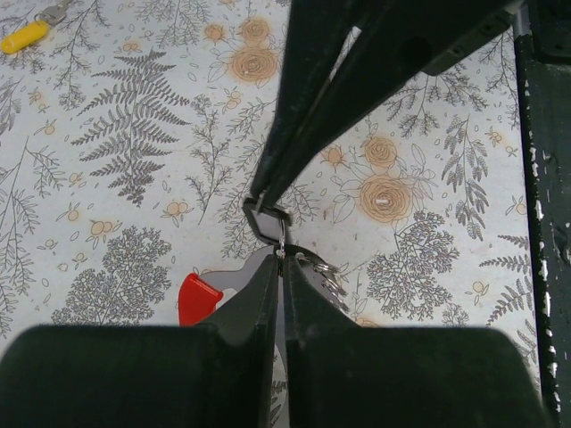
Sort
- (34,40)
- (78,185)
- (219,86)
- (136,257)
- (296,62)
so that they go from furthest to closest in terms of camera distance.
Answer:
(34,40), (219,86), (78,185), (136,257), (296,62)

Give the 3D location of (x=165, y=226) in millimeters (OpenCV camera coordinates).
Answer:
(-93, 6, 264)

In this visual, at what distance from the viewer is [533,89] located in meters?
0.295

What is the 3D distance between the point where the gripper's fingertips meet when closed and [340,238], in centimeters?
11.6

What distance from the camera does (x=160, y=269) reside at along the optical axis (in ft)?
0.827

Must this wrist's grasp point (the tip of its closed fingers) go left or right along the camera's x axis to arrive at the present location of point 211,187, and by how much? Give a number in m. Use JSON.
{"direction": "left", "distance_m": 0.057}

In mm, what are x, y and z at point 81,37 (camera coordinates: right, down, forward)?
(-199, -175, 332)

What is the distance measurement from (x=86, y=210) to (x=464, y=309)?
0.290 metres

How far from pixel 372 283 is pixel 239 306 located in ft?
0.562

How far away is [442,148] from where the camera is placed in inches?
11.02

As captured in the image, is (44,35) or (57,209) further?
(44,35)

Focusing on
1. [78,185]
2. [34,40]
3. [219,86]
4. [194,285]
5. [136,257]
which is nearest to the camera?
[194,285]

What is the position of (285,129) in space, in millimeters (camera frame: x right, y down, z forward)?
(-1, -28, 108)

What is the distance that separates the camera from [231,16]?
0.336 m

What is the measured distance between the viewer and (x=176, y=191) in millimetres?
273

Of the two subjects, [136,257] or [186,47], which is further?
[186,47]

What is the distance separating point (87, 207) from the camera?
0.888ft

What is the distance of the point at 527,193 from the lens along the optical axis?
265 millimetres

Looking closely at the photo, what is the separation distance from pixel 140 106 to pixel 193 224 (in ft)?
0.406

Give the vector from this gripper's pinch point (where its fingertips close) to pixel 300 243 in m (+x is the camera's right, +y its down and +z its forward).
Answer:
(0.013, 0.000, 0.107)

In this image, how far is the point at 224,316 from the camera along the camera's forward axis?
0.083 m

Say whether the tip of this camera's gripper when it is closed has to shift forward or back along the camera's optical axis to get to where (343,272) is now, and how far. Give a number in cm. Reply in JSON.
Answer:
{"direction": "forward", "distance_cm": 9.9}

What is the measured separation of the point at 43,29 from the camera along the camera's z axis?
1.088 feet

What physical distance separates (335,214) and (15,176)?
0.262 m

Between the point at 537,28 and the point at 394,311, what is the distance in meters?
0.291

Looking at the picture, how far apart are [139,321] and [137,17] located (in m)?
0.292

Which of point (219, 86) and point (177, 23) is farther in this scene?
point (177, 23)
